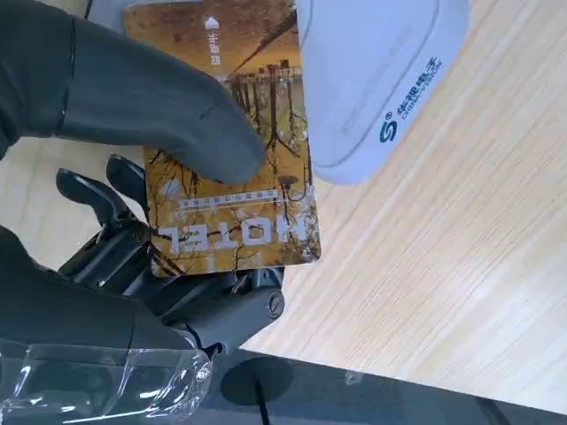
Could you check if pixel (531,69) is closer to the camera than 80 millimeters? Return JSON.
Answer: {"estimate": false}
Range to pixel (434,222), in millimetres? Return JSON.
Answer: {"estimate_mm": 233}
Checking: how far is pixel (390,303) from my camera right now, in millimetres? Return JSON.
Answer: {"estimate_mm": 263}
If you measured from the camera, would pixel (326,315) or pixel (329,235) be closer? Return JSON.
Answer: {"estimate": "pixel (329,235)"}
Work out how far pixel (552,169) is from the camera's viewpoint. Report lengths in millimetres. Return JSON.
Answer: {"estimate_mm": 233}
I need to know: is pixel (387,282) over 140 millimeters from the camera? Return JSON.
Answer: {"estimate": true}
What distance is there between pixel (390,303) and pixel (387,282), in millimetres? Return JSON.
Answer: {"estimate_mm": 21}
